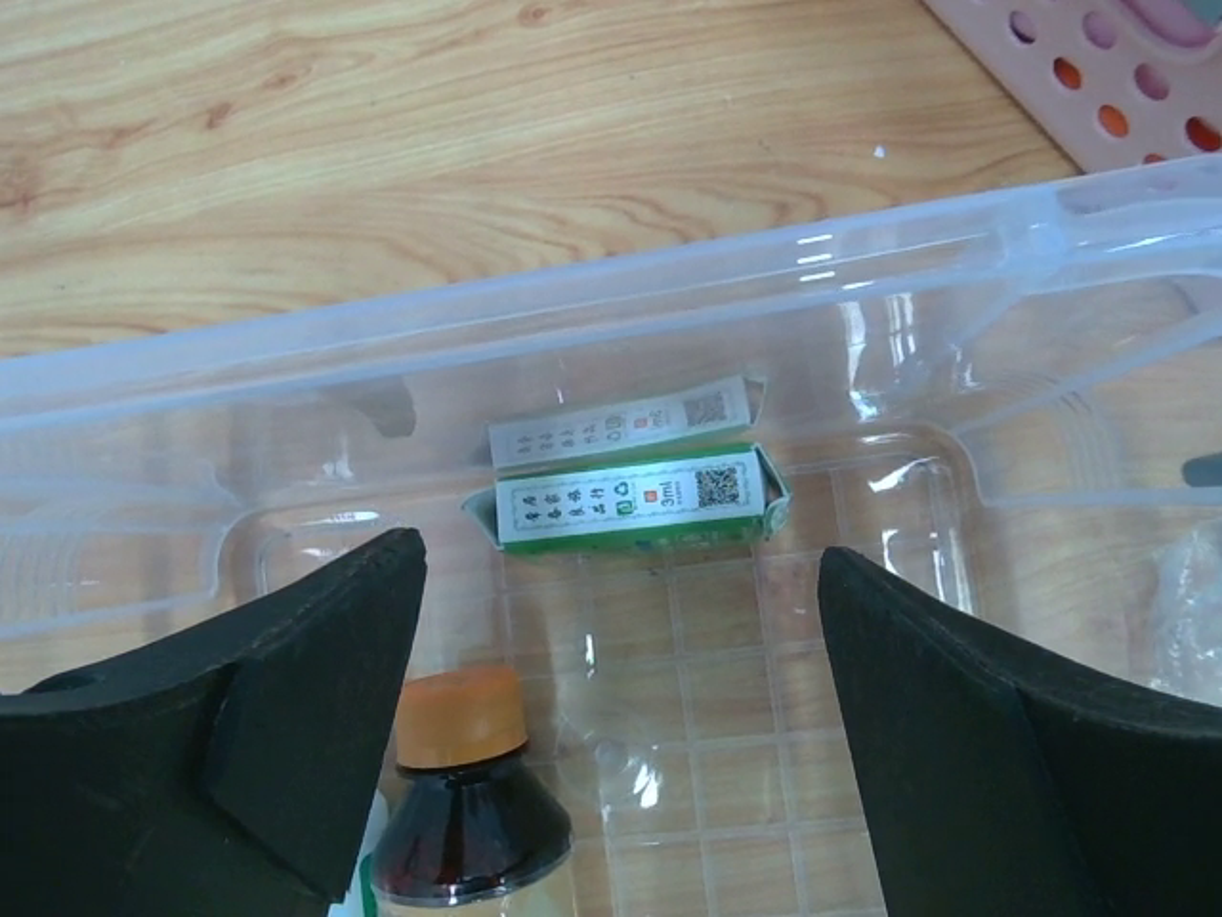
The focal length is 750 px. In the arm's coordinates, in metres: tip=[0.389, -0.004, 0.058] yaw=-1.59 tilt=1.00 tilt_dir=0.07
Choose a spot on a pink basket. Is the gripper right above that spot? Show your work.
Pink basket: pixel (1117, 77)
Going straight down, the gripper lands at: (640, 558)
Gap right in the image ≈ 0.101 m
Gap up in the image ≈ 0.101 m
Image right, in the arm's axes = (cos(yaw), sin(yaw)) = (cos(-1.59), sin(-1.59)) = (-0.019, -1.000)
Image up, in the arm's axes = (-sin(yaw), cos(yaw)) = (1.000, -0.019)
Move = gap right × image right + gap up × image up = 0.101 × (-0.019, -1.000) + 0.101 × (1.000, -0.019) = (0.099, -0.103) m
Target = tip + move = (0.389, -0.004) + (0.099, -0.103) = (0.488, -0.107) m
Distance to move = √(0.099² + (-0.103)²) = 0.143 m
Lined up (within 0.02 m)? 0.143 ≥ 0.02, so no
